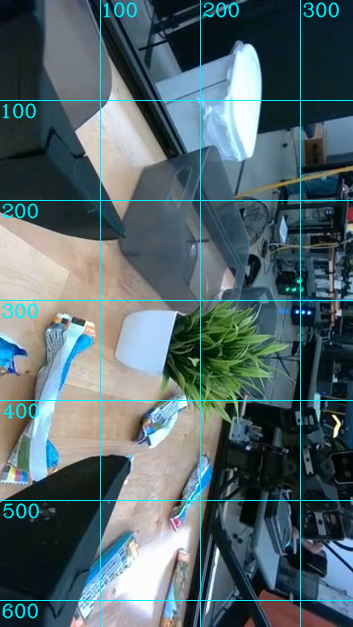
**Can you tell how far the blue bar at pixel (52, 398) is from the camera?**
roughly 23.7 cm

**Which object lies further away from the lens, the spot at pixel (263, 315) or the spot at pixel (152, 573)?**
the spot at pixel (263, 315)

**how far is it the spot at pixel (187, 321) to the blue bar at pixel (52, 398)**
roughly 14.2 cm

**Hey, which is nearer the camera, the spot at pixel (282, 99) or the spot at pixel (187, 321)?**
the spot at pixel (187, 321)

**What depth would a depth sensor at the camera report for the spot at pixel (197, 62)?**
roughly 177.0 cm

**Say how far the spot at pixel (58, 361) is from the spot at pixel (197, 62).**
roughly 213.0 cm

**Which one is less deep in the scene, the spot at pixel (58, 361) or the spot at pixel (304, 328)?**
the spot at pixel (58, 361)

